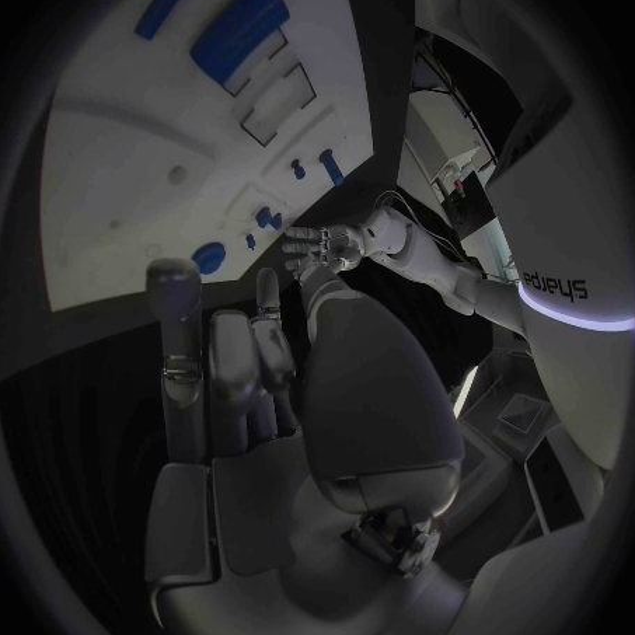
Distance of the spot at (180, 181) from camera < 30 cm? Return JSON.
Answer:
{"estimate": true}
